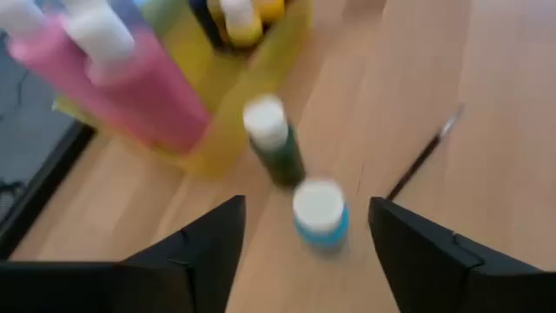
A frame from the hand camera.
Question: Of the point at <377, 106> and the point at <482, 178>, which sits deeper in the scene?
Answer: The point at <377, 106>

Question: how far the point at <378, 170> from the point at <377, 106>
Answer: 7.2 centimetres

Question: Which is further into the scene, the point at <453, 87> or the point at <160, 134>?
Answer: The point at <453, 87>

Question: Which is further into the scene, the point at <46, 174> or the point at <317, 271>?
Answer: The point at <46, 174>

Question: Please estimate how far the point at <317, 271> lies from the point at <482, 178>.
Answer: 15.9 centimetres

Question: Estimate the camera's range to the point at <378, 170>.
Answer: 25.5 centimetres

